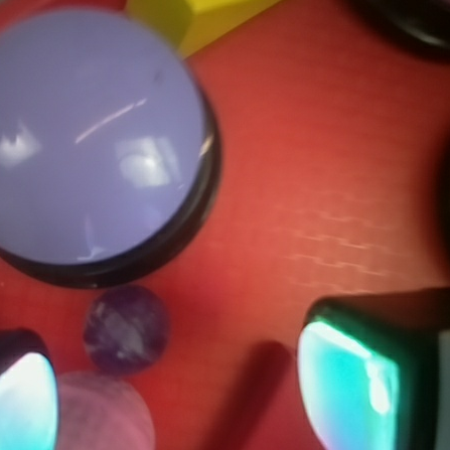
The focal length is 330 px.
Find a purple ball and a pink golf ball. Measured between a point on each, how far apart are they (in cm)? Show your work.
Purple ball: at (128, 329), depth ≈ 8.7 cm
Pink golf ball: at (103, 420), depth ≈ 8.2 cm
Difference in the image plane ≈ 2.2 cm
Depth difference = 8.7 − 8.2 = 0.5 cm
Straight-line distance = √(difference in the image plane² + depth difference²) = √(2.2² + 0.5²) = 2.3 cm
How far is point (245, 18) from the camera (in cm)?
12.1
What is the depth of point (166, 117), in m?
0.082
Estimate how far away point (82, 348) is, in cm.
11.3
